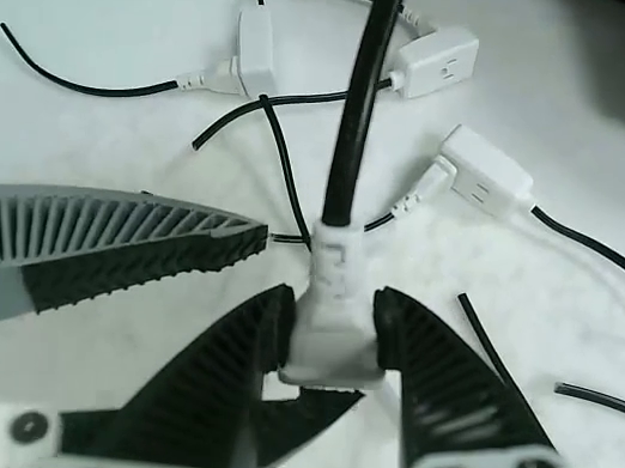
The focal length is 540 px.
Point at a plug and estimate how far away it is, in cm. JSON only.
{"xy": [438, 60], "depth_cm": 32.4}
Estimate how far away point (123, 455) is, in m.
0.080
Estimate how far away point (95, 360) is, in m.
0.251
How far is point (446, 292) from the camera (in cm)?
27.3
